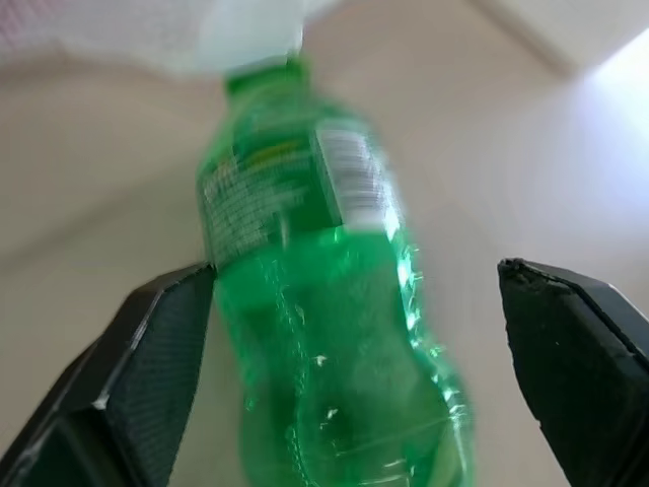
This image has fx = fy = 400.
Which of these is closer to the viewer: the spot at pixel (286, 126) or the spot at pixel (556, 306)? the spot at pixel (556, 306)
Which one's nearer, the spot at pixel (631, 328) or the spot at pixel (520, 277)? the spot at pixel (631, 328)
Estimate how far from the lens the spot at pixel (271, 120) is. around 10.7 cm
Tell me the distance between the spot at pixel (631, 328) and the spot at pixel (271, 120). around 9.0 cm
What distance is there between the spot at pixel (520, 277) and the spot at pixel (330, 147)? around 5.5 cm
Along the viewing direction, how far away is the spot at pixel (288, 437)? around 9.3 cm
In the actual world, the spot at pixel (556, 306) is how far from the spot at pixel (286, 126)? around 7.4 cm
